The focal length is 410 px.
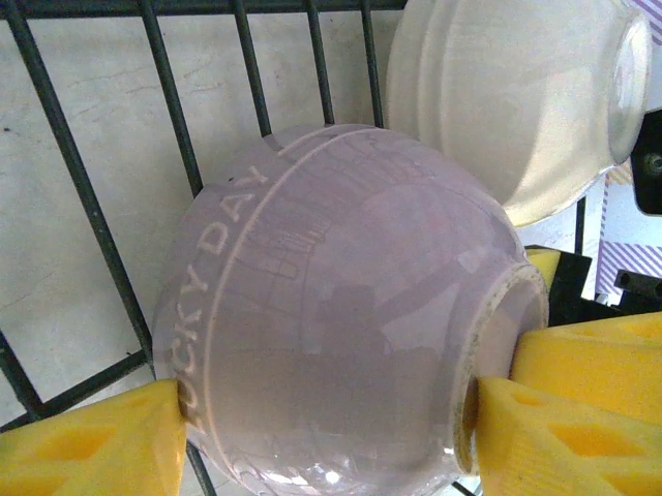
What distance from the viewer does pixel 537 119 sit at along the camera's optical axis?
12.0 cm

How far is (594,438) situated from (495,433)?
1.8 centimetres

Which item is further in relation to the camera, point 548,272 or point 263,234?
point 548,272

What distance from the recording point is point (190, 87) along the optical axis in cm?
12.3

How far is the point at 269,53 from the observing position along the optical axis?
141mm

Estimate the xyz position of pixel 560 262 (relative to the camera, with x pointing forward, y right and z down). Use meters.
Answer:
(0.191, 0.111, 0.006)

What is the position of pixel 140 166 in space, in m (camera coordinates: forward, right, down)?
(0.117, -0.053, -0.024)

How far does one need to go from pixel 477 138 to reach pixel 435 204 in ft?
0.151

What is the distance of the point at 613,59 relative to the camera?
12.0 cm

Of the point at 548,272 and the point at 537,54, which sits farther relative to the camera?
the point at 548,272

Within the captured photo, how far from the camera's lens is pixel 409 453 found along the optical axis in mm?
82

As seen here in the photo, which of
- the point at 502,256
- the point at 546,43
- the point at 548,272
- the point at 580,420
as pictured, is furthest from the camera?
the point at 548,272

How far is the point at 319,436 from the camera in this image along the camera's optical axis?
8.2 cm

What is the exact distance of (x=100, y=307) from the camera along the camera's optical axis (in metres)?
0.115

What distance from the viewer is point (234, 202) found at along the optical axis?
9.2cm

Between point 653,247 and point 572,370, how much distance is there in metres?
0.627

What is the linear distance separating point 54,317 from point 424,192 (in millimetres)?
101

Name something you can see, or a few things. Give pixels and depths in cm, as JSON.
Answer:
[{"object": "pale pink bowl", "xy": [340, 311], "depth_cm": 8.0}]
